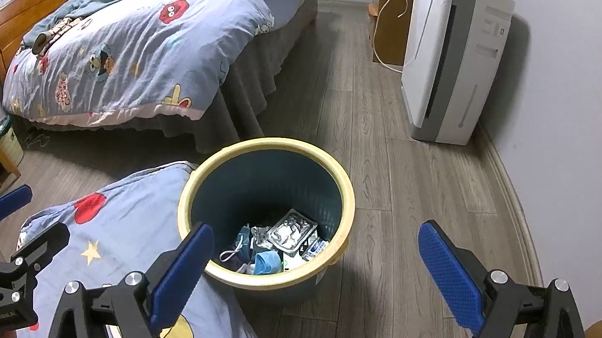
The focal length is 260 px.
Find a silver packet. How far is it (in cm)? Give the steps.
Position in the image: (294, 227)
Endpoints: (279, 220), (303, 241)
Apparent size = sqrt((303 - 279)**2 + (241 - 220)**2) = 32 px
True size ~ 6.5 cm
Depth = focal length * true size / apparent size = 260 * 6.5 / 32 = 52.8 cm
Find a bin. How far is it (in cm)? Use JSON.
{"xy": [253, 182], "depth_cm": 47.1}
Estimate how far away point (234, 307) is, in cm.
30.3
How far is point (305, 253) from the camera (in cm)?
46.1
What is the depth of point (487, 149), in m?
0.748
